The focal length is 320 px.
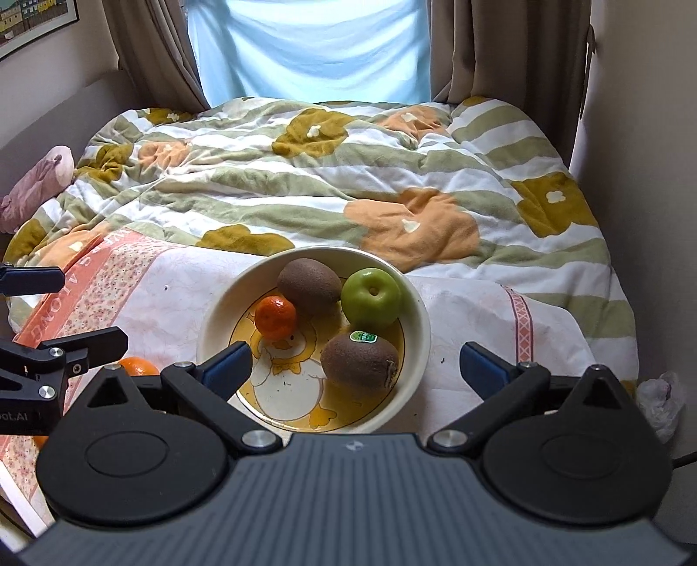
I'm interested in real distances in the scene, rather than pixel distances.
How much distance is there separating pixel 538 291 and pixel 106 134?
1626 millimetres

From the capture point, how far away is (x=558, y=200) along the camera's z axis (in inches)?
25.18

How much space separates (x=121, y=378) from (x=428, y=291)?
0.293 meters

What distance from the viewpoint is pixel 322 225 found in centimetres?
66.2

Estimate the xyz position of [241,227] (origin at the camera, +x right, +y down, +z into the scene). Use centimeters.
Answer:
(-25.6, -9.3, 71.5)

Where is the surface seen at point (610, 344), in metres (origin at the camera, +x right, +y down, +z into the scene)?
(0.419, 0.125, 0.393)

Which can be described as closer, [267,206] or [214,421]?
[214,421]

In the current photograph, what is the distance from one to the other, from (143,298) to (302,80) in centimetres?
133.9

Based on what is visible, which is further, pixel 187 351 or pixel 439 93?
pixel 439 93

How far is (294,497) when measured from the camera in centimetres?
4.2

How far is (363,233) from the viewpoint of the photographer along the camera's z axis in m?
0.640

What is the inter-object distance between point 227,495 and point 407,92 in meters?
1.498

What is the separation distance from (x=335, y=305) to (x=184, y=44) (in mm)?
1604

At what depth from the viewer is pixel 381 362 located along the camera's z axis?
226 millimetres

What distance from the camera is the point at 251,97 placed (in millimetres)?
1182

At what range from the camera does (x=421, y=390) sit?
25.5 cm

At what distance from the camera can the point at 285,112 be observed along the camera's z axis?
3.388ft

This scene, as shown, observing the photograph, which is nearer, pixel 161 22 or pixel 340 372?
pixel 340 372

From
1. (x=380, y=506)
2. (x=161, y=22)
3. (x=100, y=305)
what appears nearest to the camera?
(x=380, y=506)

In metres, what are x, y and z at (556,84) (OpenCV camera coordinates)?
(0.766, -0.691, 0.897)

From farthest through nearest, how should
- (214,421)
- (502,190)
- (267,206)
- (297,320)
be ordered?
(267,206)
(502,190)
(297,320)
(214,421)

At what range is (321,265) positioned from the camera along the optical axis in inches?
12.07

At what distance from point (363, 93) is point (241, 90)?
2.058 ft
